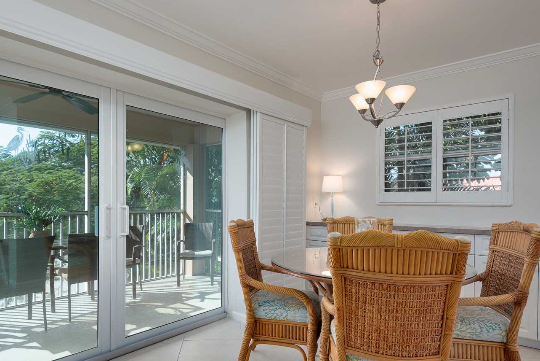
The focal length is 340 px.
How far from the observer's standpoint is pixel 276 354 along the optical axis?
8.51ft

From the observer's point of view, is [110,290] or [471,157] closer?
[110,290]

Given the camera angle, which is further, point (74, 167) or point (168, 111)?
point (168, 111)

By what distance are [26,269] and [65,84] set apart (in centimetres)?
126

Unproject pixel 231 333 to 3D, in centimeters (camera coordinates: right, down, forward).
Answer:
(-35, 138, 296)

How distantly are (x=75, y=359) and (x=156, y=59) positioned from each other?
2200mm

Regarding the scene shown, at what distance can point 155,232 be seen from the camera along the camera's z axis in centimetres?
289

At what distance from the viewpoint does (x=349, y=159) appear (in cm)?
431

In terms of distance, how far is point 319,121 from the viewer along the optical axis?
455 cm

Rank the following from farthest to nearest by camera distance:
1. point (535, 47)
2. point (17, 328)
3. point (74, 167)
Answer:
1. point (535, 47)
2. point (74, 167)
3. point (17, 328)

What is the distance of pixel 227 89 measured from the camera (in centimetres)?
307

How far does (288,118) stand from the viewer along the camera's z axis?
3.82 m

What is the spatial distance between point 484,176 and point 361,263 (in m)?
2.78

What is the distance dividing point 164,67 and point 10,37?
956 mm

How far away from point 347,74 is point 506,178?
1.85m

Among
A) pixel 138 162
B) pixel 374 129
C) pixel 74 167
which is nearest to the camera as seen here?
pixel 74 167

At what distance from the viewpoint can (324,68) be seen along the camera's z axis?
3730 mm

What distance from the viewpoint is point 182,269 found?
3.10 m

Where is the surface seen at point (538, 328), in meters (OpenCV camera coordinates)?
(2.13, 1.19, 2.81)

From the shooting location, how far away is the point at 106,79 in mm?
2436

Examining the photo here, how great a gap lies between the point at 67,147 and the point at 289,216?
90.1 inches

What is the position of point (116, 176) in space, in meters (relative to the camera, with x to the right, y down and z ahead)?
(-1.18, -0.03, 2.55)

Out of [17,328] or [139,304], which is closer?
[17,328]
